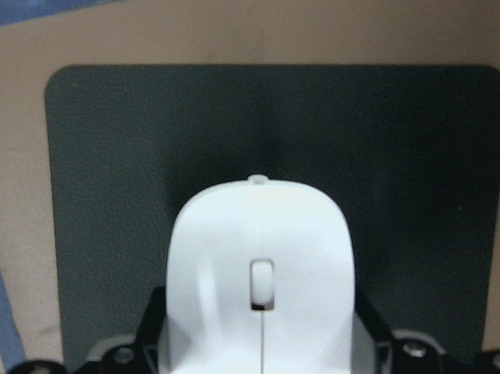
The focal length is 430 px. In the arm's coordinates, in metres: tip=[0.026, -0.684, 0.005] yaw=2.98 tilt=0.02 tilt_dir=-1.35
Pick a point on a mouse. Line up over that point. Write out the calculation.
Mouse: at (259, 244)
Spot straight below the gripper: (254, 307)
Offset right in the picture ≈ -0.001 m
Offset up in the picture ≈ 0.034 m
Picture right, in the arm's axes = (cos(yaw), sin(yaw)) = (cos(2.98), sin(2.98)) = (-0.987, 0.161)
Picture up, in the arm's axes = (-sin(yaw), cos(yaw)) = (-0.161, -0.987)
Move = offset right × picture right + offset up × picture up = -0.001 × (-0.987, 0.161) + 0.034 × (-0.161, -0.987) = (-0.004, -0.034) m
New position = tip + move = (0.026, -0.684) + (-0.004, -0.034) = (0.022, -0.718) m
Length of the move = √((-0.004)² + (-0.034)²) = 0.034 m
Lined up already (within 0.02 m)? 0.034 ≥ 0.02, so no
